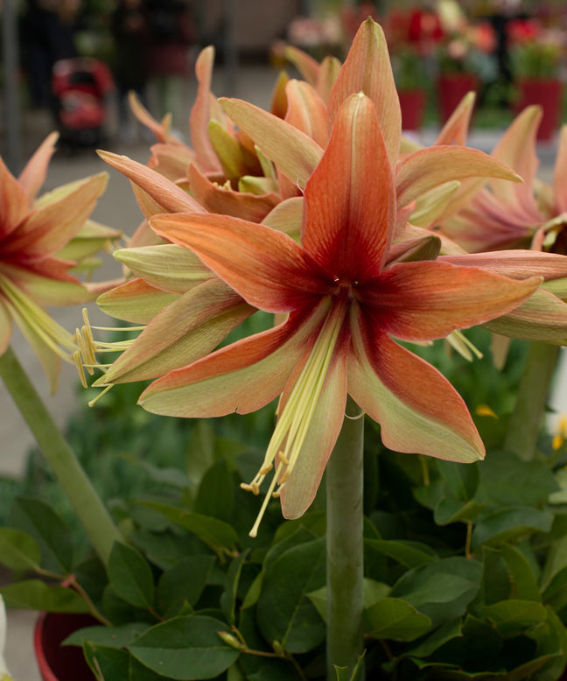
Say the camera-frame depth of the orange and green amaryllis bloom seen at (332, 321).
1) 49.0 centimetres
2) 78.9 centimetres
1

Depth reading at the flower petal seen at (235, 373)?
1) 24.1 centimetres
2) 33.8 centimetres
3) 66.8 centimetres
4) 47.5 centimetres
4

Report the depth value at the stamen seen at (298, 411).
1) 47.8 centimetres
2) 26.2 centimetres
1

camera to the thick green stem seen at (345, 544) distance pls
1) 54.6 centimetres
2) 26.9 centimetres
1

